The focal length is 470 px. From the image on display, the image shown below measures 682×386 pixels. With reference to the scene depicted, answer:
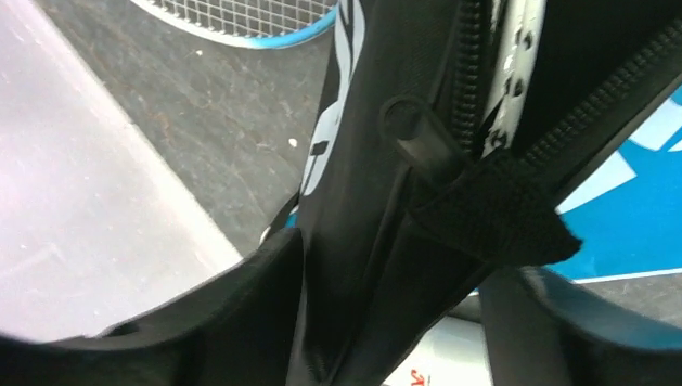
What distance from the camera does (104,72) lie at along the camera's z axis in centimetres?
43.1

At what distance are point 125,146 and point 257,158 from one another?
15.0 centimetres

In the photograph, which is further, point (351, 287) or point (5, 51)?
point (5, 51)

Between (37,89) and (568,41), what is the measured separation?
1.542ft

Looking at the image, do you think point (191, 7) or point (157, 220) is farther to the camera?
point (157, 220)

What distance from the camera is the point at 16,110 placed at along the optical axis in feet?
1.376

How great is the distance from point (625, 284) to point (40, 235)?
0.449 metres

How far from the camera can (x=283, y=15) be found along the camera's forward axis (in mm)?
313

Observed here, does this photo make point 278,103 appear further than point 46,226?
No

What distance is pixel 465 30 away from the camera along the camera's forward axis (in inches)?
3.22

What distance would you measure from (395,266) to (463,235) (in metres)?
0.020

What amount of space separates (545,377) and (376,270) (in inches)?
1.69

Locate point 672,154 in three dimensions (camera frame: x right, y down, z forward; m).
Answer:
(0.169, -0.019, 0.220)

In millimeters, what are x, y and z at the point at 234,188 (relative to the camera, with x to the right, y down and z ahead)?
(-94, -5, 437)

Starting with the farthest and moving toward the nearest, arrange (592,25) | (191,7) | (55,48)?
(55,48) → (191,7) → (592,25)

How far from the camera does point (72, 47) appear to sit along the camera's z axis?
44.2 centimetres

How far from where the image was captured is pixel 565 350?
6.7cm

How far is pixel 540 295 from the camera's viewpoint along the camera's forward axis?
8.5 cm

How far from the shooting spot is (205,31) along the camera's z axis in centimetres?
34.3

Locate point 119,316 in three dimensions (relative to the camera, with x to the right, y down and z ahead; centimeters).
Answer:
(-18.8, 10.5, 42.9)

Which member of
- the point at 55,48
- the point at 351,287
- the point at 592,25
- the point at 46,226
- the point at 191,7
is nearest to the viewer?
the point at 592,25

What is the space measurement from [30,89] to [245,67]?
20.8 centimetres

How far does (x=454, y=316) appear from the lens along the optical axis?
1.301 ft
